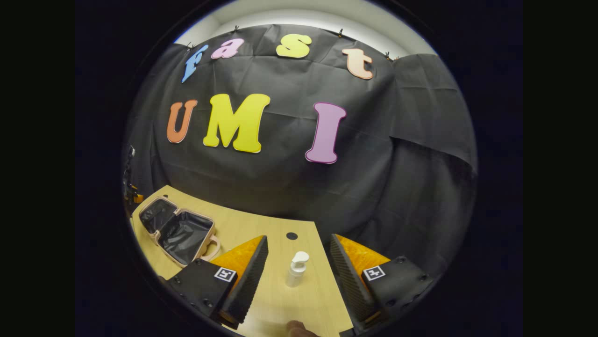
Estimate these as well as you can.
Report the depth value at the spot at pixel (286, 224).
733 millimeters
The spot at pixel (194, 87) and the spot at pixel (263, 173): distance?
783 millimeters
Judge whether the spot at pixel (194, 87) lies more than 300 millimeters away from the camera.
yes
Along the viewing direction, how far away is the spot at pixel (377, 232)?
757 millimeters
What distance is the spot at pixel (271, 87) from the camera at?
609 millimeters
